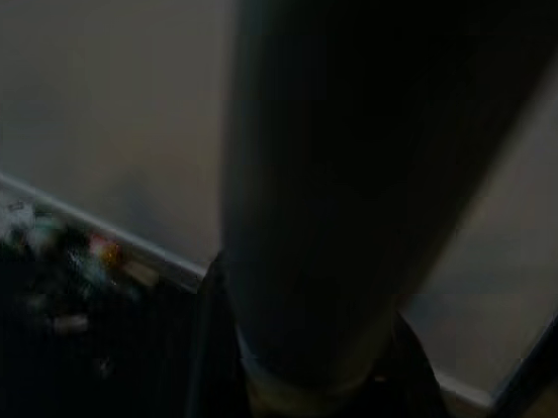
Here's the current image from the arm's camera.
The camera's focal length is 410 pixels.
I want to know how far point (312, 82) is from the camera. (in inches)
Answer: approx. 3.4 in
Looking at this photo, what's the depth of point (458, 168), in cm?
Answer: approx. 6.6 cm
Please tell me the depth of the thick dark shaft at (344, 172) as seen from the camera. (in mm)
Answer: approx. 62 mm
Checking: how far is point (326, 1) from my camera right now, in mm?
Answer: approx. 64 mm
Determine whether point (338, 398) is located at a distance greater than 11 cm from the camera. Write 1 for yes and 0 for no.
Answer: 0
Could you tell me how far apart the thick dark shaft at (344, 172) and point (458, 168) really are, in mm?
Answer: approx. 19 mm
